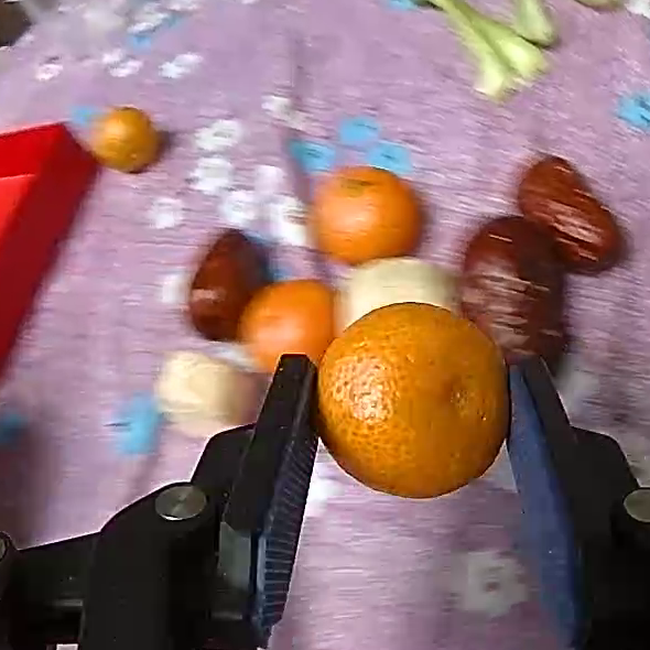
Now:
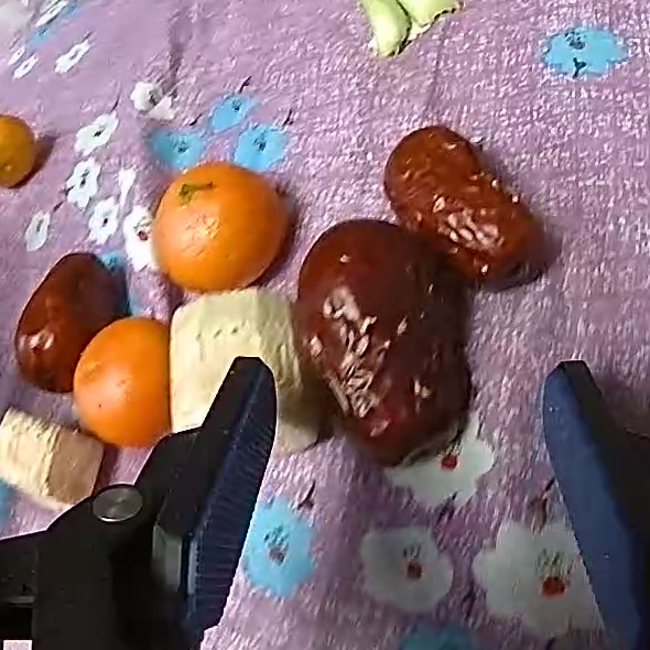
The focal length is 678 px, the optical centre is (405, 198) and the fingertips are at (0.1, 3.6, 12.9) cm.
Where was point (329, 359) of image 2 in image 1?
[489, 307]
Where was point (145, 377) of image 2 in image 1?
[319, 325]
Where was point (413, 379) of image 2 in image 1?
[542, 326]
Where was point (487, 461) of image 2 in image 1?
[587, 386]
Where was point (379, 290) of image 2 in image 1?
[521, 262]
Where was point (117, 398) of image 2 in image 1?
[293, 340]
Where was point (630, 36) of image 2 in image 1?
out of view
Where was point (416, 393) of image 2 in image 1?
[547, 335]
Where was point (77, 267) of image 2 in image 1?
[234, 239]
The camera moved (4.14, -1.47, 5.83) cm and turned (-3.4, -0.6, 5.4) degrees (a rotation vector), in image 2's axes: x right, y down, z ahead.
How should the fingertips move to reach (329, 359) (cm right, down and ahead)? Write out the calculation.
Match in image 1: (489, 307)
Lens distortion: small
Corrected for the turn = (489, 307) rotated by (3.4, 0.6, -5.4) degrees = (504, 258)
Shift in x = 504 - 329 = 175 px
Pixels from centre = 504 - 405 = 99 px
Depth = (focal length · move right - pixels from centre · move ahead) / shift = (678 · 4.14 - 99 · 5.83) / 175 = (2806.92 - 577.17) / 175 = 2229.75 / 175 = 12.7 cm
Right of the camera = (x - centre x) · depth / focal length = (329 - 405) · 12.7 / 678 = -1.4 cm
Down from the camera = (y - centre y) · depth / focal length = (359 - 198) · 12.7 / 678 = 3.0 cm
Offset = (right, down, depth) - fingertips = (-1.4, 3.0, 12.7) - (0.1, 3.6, 12.9) = (-1.5, -0.6, -0.2) cm
Would the fingertips close on that exact spot? yes
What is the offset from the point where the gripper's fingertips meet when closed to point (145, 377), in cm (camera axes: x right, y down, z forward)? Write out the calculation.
Match in image 1: (319, 325)
Lens distortion: too large to triangulate
Depth by eye ≈ 15.1 cm
Right of the camera ≈ -6.3 cm
Down from the camera ≈ 4.3 cm
Offset = (right, down, depth) - fingertips = (-6.3, 4.3, 15.1) - (0.1, 3.6, 12.9) = (-6.4, 0.7, 2.2) cm
Would the fingertips close on that exact spot? no
